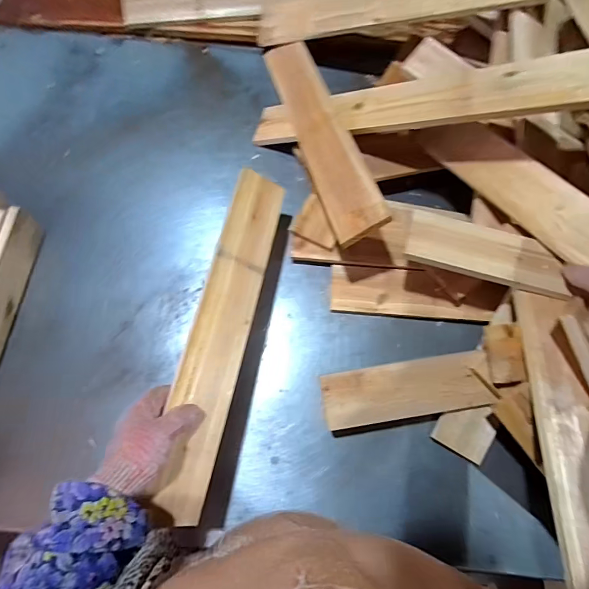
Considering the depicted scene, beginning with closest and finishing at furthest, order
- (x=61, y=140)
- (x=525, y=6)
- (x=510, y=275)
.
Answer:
(x=510, y=275) < (x=525, y=6) < (x=61, y=140)

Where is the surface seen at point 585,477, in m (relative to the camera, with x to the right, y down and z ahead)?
(0.341, 0.215, 0.449)

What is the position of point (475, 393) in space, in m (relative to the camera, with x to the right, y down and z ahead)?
(0.265, 0.146, 0.562)

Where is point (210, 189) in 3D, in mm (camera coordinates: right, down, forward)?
(-160, -202, 734)

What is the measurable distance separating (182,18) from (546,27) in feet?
2.153

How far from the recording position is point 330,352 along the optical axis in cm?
62.8

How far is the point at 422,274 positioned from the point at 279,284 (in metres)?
0.238

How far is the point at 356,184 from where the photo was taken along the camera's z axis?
55.9 cm

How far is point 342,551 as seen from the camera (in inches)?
10.66

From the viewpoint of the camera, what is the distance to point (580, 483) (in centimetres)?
44.7

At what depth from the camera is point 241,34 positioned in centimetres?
75.3

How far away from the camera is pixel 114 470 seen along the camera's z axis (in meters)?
0.396

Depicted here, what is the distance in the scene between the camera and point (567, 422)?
0.474 m

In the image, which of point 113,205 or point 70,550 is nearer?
point 70,550

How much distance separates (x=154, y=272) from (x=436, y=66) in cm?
59.3

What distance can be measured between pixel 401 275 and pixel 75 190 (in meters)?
0.608

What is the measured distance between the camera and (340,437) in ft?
1.971

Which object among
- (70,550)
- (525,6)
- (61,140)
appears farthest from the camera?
(61,140)

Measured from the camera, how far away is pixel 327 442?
1.973 ft

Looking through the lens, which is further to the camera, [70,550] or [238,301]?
[238,301]

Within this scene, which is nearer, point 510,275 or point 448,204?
point 510,275

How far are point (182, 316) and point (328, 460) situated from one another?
0.331m

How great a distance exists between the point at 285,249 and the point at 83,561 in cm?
49.1
